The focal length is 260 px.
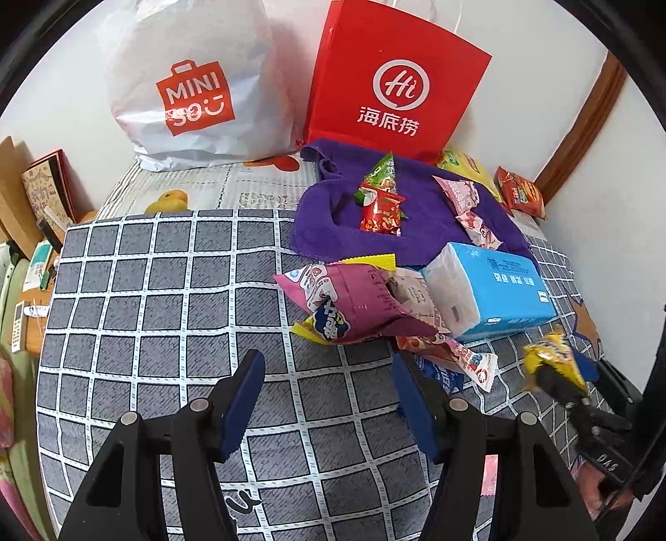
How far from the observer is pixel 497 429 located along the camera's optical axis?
0.202 feet

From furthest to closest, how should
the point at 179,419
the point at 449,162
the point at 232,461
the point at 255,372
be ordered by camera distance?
the point at 449,162
the point at 232,461
the point at 255,372
the point at 179,419

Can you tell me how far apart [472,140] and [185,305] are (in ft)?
2.030

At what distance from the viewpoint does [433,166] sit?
375 mm

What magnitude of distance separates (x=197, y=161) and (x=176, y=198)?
7.7 centimetres

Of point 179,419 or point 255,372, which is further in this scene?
point 255,372

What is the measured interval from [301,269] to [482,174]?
1.576 feet

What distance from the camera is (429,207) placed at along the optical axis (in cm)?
35.0

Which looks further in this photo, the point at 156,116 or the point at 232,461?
the point at 156,116

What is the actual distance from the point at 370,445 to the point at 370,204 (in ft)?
0.750

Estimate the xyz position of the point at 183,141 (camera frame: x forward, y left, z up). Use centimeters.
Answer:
(25.3, 18.8, 19.1)

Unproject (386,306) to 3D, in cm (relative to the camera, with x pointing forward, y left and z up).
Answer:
(16.2, -3.8, -1.1)

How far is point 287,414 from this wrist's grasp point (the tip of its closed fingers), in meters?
0.068

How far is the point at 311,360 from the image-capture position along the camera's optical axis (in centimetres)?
19.2

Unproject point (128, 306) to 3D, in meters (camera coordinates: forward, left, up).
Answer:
(0.173, 0.174, -0.015)

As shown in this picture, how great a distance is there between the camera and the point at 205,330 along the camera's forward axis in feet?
0.601

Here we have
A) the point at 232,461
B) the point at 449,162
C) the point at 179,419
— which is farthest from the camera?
the point at 449,162

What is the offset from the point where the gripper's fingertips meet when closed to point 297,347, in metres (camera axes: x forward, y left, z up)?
(0.065, 0.023, -0.011)

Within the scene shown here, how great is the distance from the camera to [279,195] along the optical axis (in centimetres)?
29.6

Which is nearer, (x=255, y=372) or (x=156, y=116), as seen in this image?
(x=255, y=372)

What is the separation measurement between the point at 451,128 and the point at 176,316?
44.7 centimetres

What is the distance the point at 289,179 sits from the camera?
320mm

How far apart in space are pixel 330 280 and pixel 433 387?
0.098m

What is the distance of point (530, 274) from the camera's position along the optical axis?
0.764 feet

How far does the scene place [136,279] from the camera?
18.7cm

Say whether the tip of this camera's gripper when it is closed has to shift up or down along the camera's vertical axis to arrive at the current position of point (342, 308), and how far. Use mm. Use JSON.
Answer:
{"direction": "up", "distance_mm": 23}

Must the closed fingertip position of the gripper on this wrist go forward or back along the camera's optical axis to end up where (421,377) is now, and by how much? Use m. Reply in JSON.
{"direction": "back", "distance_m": 0.040}
